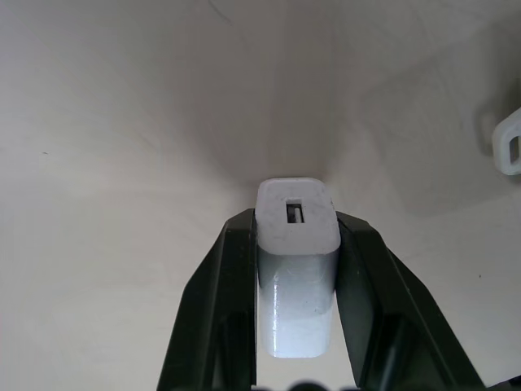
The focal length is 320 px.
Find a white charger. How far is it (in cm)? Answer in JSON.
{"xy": [296, 277], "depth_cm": 8.2}
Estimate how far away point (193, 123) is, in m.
0.095
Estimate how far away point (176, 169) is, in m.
0.103
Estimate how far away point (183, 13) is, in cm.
7.9
